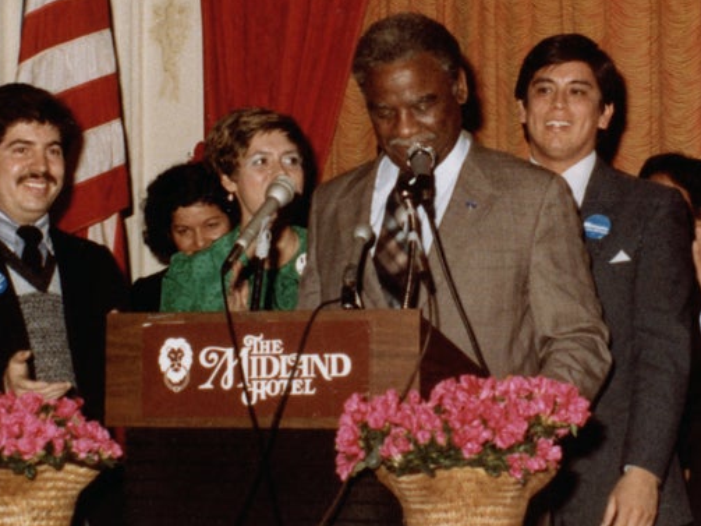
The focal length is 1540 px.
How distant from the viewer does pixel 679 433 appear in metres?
3.93

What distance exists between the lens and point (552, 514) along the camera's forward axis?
12.3ft

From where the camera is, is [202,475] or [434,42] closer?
[202,475]

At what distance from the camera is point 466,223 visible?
3161 mm

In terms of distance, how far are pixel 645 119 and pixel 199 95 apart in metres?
1.81

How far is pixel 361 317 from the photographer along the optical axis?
242 centimetres

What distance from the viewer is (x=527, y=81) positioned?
4.18 meters

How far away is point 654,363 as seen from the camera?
147 inches

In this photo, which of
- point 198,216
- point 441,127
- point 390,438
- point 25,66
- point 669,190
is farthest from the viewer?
point 25,66

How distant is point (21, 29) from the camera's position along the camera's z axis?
5.97 m

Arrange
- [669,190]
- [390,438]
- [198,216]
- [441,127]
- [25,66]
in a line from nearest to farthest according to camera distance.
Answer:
1. [390,438]
2. [441,127]
3. [669,190]
4. [198,216]
5. [25,66]

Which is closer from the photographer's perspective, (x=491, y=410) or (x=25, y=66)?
(x=491, y=410)

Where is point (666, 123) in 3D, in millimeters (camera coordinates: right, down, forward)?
(1180, -520, 5706)

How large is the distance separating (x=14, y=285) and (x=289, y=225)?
782 millimetres

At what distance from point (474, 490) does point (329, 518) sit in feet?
0.90

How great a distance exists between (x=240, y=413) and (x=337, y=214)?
0.96 m

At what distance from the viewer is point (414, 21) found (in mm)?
3247

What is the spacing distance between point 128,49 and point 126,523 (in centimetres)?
393

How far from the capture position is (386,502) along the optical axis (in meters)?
2.45

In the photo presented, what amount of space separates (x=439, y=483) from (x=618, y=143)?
11.9ft

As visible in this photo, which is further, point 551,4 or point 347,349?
point 551,4

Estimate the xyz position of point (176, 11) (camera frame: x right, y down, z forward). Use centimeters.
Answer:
(-71, -103, 630)

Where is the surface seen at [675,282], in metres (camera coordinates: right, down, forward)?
(0.81, 0.05, 3.81)
